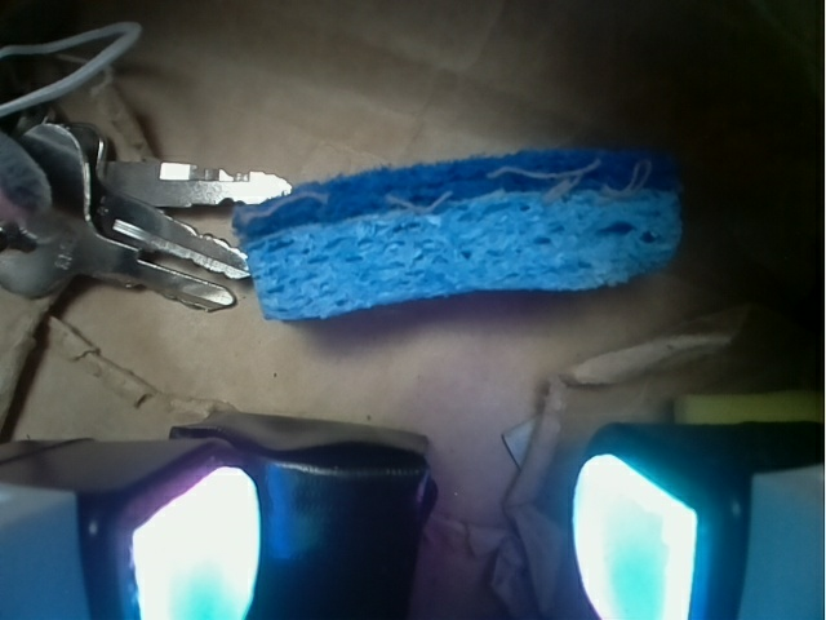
Question: Planning a pinch grasp: is the blue sponge narrower than the 2 in finger gap? Return a boolean.
Answer: True

